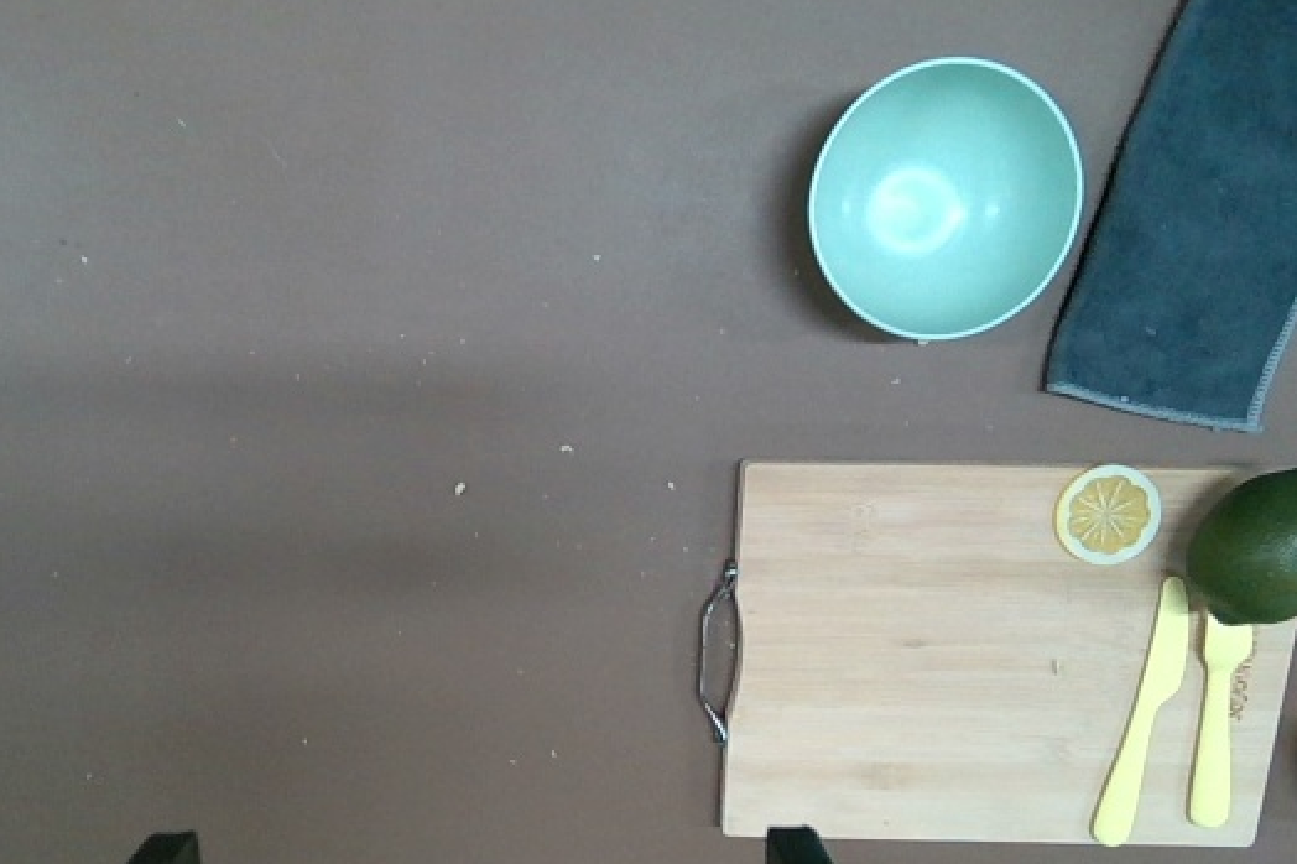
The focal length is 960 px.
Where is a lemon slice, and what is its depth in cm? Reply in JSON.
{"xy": [1107, 511], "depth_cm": 53.9}
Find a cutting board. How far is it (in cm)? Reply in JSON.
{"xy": [936, 667], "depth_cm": 56.7}
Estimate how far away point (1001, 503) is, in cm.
54.3
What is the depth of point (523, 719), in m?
0.596
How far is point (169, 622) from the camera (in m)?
0.588
